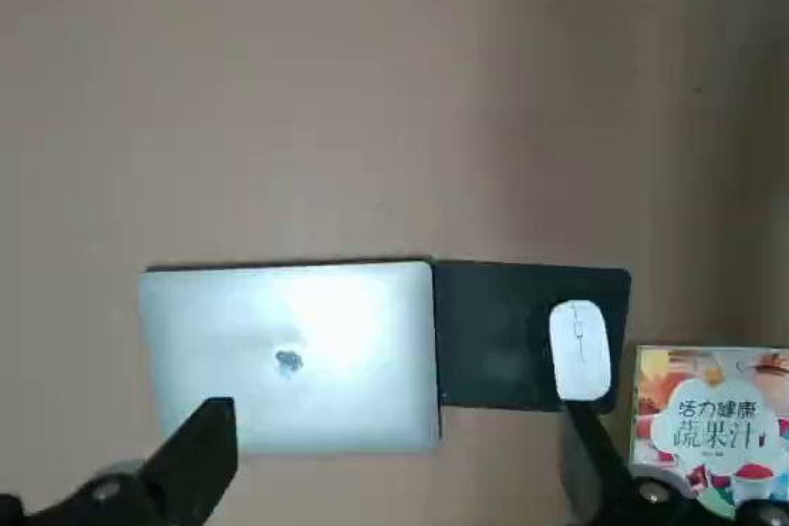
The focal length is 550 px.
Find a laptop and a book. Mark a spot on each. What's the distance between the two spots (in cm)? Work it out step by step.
Laptop: pixel (289, 357), depth: about 57.9 cm
Book: pixel (717, 427), depth: about 58.9 cm
Gap across the image: about 46.4 cm
Depth gap = 58.9 - 57.9 = 1.0 cm
Distance = sqrt(gap across the image^2 + depth gap^2) = sqrt(46.4^2 + 1.0^2) = 46.4 cm
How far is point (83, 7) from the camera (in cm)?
53.1
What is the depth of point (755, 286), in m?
0.58
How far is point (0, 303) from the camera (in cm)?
58.5
